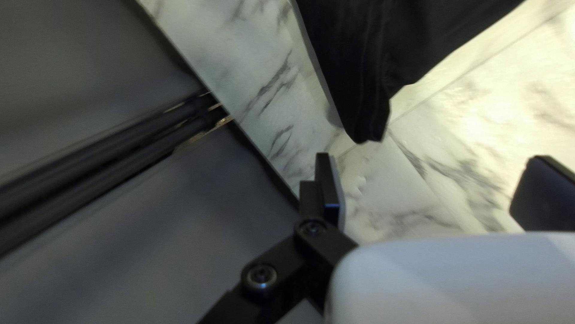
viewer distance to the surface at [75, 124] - 31 cm
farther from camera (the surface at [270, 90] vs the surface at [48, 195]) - the surface at [270, 90]
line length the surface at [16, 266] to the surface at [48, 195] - 6 cm
